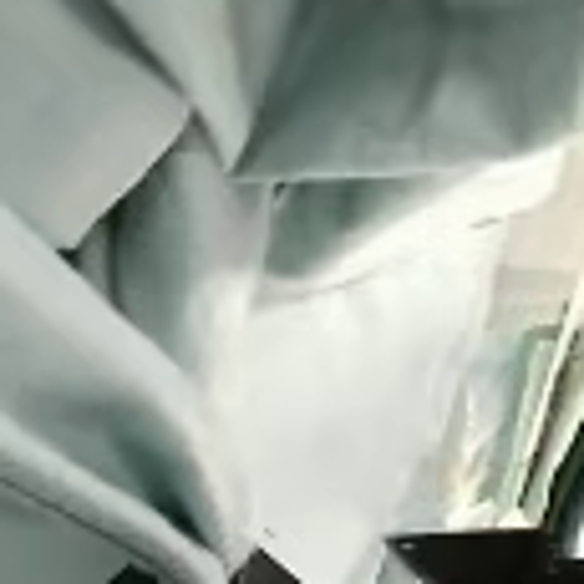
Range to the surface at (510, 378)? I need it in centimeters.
It's roughly 78.6 centimeters from the lens.
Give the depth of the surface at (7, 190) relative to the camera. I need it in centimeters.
The depth is 21.8 centimeters.
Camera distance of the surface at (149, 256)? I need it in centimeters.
Looks like 27.0 centimeters.
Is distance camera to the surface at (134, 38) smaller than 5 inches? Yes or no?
No
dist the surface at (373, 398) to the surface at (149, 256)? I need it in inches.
I get 10.7 inches.
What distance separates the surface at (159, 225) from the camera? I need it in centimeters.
Around 26.9 centimeters.
